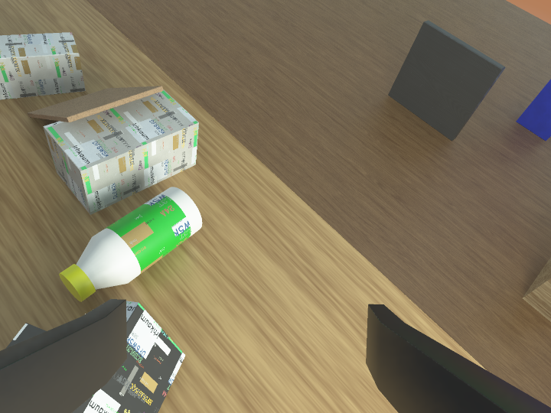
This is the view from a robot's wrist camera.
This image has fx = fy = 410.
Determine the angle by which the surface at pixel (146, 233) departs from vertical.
63°
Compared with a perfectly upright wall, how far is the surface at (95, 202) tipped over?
0°
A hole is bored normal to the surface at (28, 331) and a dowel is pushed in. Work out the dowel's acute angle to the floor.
90°
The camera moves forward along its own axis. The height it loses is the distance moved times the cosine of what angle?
41°
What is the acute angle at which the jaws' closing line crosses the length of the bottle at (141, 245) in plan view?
51°
